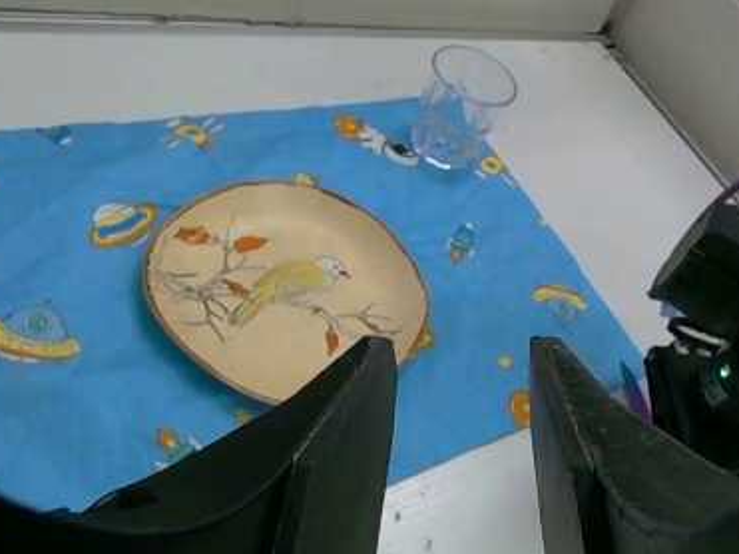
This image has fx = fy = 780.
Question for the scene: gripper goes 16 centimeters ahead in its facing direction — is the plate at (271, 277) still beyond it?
yes

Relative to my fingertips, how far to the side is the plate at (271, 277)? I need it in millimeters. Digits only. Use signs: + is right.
-151

